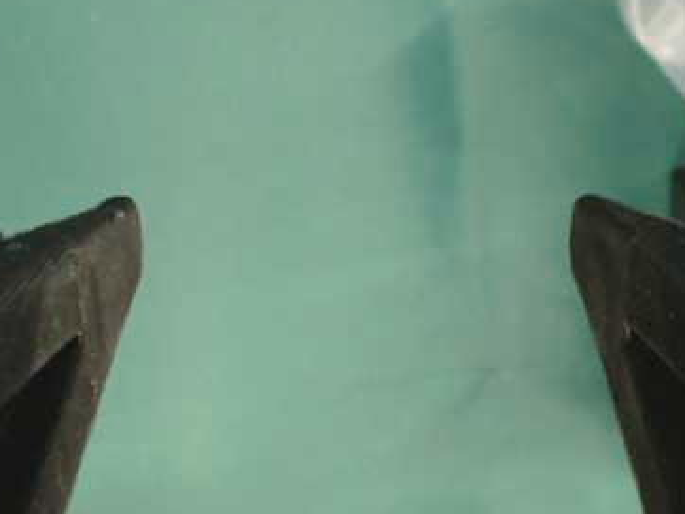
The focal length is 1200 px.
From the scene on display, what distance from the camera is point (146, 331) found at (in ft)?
1.398

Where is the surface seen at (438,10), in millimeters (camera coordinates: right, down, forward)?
(30, -78, 379)

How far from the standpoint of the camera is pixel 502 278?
1.420 ft

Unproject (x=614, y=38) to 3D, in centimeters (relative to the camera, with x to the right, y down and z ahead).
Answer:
(8.9, -7.2, 39.2)

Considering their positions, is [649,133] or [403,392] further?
[403,392]

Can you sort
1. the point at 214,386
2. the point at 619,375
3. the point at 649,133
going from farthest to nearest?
the point at 214,386 → the point at 649,133 → the point at 619,375

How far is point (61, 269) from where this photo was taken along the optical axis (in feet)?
0.441

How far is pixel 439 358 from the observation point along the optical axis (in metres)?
0.447

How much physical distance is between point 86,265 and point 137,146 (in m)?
0.253

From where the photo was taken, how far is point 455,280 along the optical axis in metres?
0.431

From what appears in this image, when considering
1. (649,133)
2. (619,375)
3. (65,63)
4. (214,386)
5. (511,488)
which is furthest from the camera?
(511,488)

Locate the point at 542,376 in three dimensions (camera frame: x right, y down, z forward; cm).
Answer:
(7.5, 4.5, 45.7)

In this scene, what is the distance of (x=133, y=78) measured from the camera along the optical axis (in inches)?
14.89

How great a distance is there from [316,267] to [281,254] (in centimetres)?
1.4

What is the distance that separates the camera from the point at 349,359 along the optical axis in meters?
0.442

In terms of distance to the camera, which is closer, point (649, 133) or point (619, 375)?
point (619, 375)

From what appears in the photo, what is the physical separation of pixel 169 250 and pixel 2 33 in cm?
9.2

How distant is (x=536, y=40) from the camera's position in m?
0.388

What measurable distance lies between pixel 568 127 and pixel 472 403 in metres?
0.116

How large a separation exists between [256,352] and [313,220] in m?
0.057

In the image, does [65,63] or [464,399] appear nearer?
[65,63]

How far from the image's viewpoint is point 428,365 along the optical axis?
17.63 inches

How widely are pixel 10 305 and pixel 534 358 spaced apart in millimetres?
349
